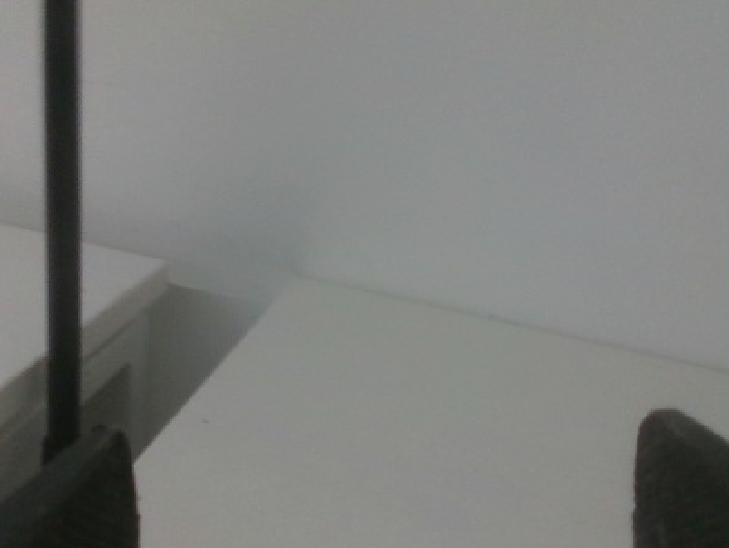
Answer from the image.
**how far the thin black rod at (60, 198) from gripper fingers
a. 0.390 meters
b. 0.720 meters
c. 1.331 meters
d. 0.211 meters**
a

